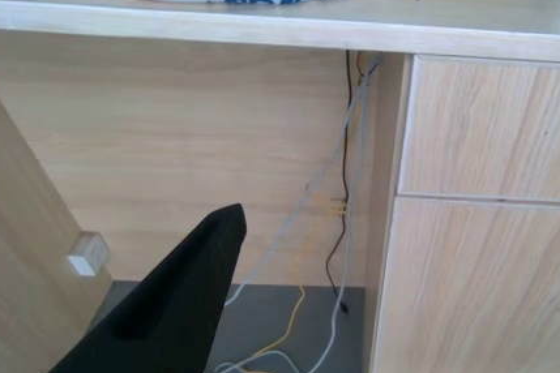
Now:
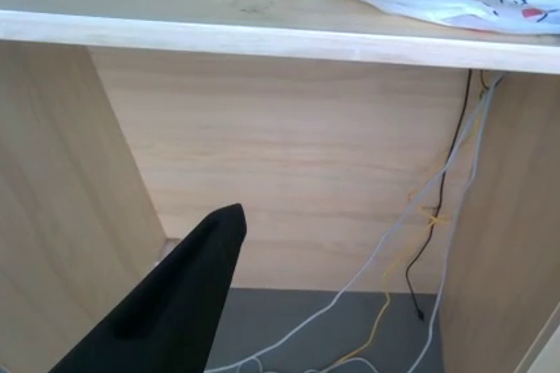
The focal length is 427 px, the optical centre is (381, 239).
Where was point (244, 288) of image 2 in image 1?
hidden
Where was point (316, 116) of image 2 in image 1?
[200, 108]
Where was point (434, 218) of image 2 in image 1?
[341, 210]
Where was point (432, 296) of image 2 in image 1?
[358, 290]
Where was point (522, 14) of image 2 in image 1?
out of view
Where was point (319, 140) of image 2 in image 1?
[208, 131]
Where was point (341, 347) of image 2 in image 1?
[260, 339]
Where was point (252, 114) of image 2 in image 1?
[138, 106]
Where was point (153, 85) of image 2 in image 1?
[34, 78]
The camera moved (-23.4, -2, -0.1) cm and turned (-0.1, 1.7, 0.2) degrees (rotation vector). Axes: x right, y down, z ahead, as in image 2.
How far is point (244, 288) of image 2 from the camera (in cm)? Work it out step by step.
Same point in image 1: hidden, so can't triangulate
Depth ≈ 113.8 cm
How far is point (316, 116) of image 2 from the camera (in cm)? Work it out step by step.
Same point in image 1: (200, 108)
Lens distortion: small
Without the rotation = (200, 108) rotated by (0.1, -1.7, -0.2) degrees = (184, 106)
Parallax in x = 184 - 316 = -132 px
Pixels from centre = 184 - 381 = -197 px
Depth = (focal length · move right - pixels from centre · move ahead) / parallax = (427 · (-23.4) - (-197) · (-0.1)) / (-132) = (-9991.8 - 19.7) / (-132) = -10011.5 / (-132) = 75.8 cm
